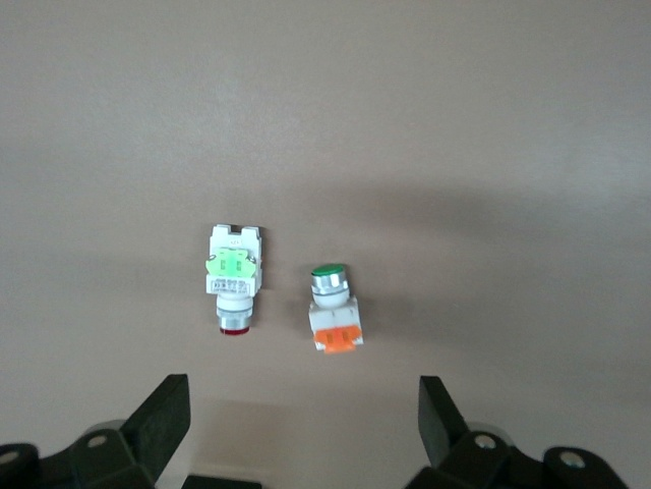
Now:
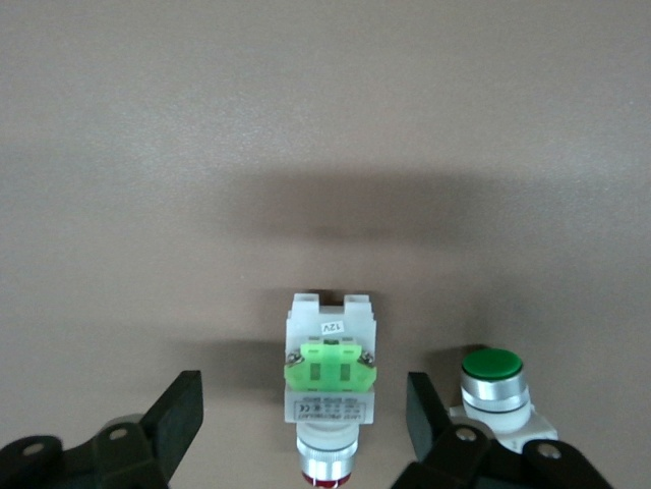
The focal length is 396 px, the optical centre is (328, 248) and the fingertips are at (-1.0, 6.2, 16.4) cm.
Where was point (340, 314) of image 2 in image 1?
[239, 235]
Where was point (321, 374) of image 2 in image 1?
[226, 266]
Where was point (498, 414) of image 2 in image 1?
[329, 295]
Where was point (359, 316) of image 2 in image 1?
[249, 236]
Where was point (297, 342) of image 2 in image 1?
[214, 248]
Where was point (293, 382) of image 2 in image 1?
[211, 270]
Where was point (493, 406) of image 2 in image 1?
[326, 291]
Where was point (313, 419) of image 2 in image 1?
[221, 292]
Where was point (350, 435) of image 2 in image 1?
[244, 304]
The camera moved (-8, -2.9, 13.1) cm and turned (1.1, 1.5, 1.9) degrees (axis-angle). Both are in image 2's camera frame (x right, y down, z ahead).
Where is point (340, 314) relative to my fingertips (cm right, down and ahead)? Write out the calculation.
Match in image 1: (239, 235)
Lens distortion: small
Corrected for the turn = (239, 235) rotated by (-1.1, -1.5, -1.9) degrees = (228, 246)
Shift in x = 228 - 340 = -112 px
Pixels from centre = 228 - 328 = -100 px
Depth = (focal length × move right - pixels from centre × move ahead) / shift = (396 × (-8) - (-100) × 13.1) / (-112) = (-3168 - (-1310)) / (-112) = -1858 / (-112) = 16.6 cm
Right of the camera = (x - centre x) × depth / focal length = (340 - 328) × 16.6 / 396 = 0.5 cm
Down from the camera = (y - centre y) × depth / focal length = (314 - 248) × 16.6 / 396 = 2.8 cm
Offset = (right, down, depth) - fingertips = (0.5, 2.8, 16.6) - (-1.0, 6.2, 16.4) = (1.5, -3.4, 0.2) cm
If I closed now, would that point be between the fingertips? no
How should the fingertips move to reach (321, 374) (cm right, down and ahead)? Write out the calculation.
Match in image 1: (226, 266)
Lens distortion: small
Corrected for the turn = (226, 266) rotated by (-1.1, -1.5, -1.9) degrees = (216, 277)
Shift in x = 216 - 321 = -105 px
Pixels from centre = 216 - 328 = -112 px
Depth = (focal length × move right - pixels from centre × move ahead) / shift = (396 × (-8) - (-112) × 13.1) / (-105) = (-3168 - (-1467.2)) / (-105) = -1700.8 / (-105) = 16.2 cm
Right of the camera = (x - centre x) × depth / focal length = (321 - 328) × 16.2 / 396 = -0.3 cm
Down from the camera = (y - centre y) × depth / focal length = (374 - 248) × 16.2 / 396 = 5.2 cm
Offset = (right, down, depth) - fingertips = (-0.3, 5.2, 16.2) - (-1.0, 6.2, 16.4) = (0.7, -1.0, -0.2) cm
If I closed now, would that point be between the fingertips? maybe
